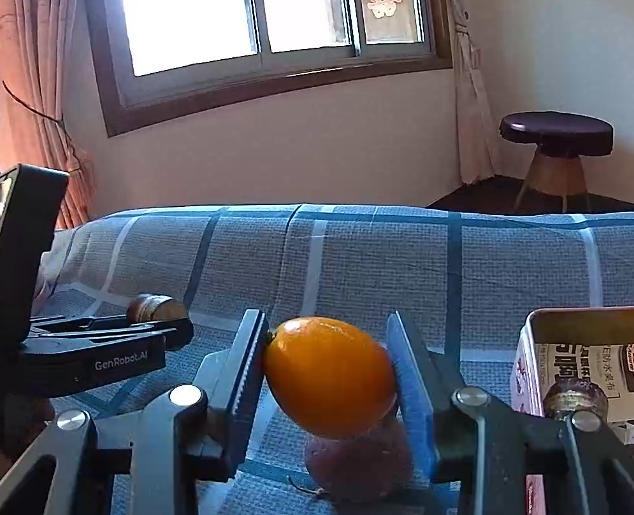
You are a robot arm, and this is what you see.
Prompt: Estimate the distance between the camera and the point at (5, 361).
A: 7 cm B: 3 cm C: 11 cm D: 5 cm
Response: C

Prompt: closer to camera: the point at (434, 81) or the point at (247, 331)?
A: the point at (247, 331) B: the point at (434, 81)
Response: A

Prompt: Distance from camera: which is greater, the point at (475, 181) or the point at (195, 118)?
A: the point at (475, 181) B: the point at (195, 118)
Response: A

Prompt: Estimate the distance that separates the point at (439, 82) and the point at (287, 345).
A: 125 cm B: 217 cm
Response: B

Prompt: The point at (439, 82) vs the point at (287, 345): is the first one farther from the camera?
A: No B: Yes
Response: B

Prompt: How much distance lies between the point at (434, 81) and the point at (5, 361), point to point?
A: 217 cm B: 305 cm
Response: A

